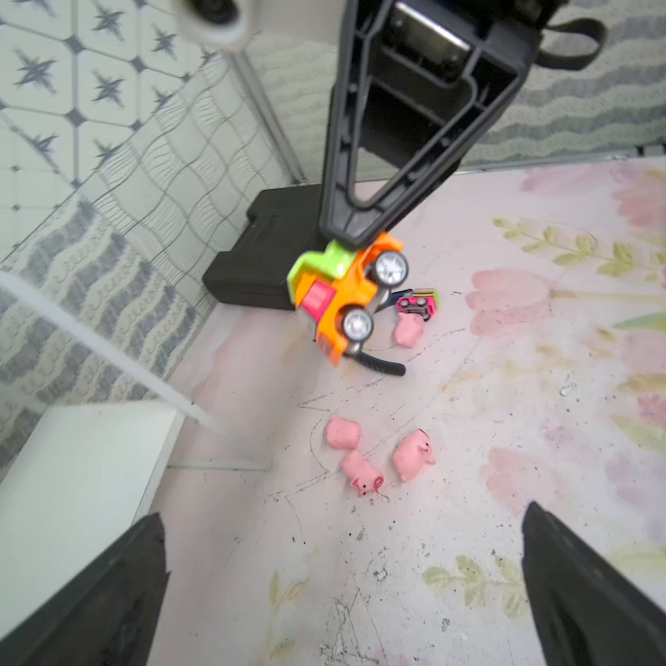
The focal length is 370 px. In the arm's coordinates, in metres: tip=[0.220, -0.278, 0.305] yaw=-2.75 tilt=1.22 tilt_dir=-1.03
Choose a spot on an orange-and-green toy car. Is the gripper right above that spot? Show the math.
Orange-and-green toy car: pixel (340, 281)
Where the gripper would land: (487, 630)
Gap right in the image ≈ 0.006 m, after correcting for the viewing angle (in raw pixels, the point is left of the landing spot)
Gap up in the image ≈ 0.067 m
Image right, in the arm's axes = (cos(yaw), sin(yaw)) = (cos(-2.75), sin(-2.75)) = (-0.924, -0.382)
Image up, in the arm's axes = (-sin(yaw), cos(yaw)) = (0.382, -0.924)
Move = gap right × image right + gap up × image up = 0.006 × (-0.924, -0.382) + 0.067 × (0.382, -0.924) = (0.020, -0.064) m
Goal = tip + move = (0.220, -0.278) + (0.020, -0.064) = (0.240, -0.342) m
Distance to move = √(0.020² + (-0.064)²) = 0.067 m
Lined up (within 0.02 m)? 0.067 ≥ 0.02, so no
